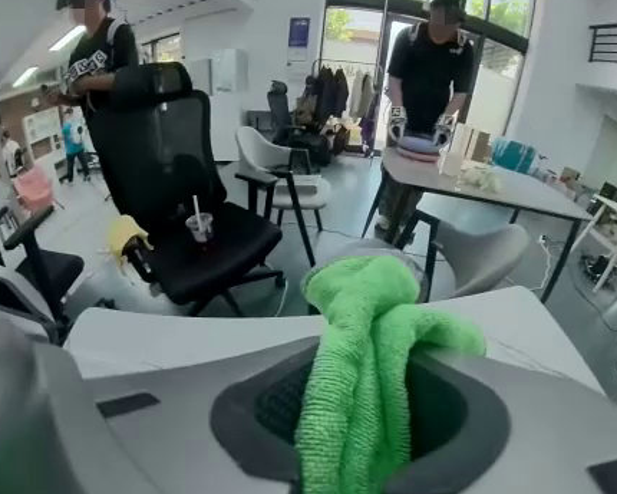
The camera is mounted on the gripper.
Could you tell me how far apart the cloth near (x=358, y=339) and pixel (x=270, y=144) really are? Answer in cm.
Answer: I get 144.3 cm.
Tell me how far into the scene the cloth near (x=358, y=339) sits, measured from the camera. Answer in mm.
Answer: It's roughly 80 mm from the lens.
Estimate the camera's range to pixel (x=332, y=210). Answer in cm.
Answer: Approximately 201.1 cm.
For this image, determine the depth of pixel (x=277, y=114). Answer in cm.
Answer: It's roughly 244.0 cm from the lens.
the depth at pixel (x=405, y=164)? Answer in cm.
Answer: The camera is 85.2 cm from pixel (x=405, y=164).
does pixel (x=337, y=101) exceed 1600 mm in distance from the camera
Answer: Yep.
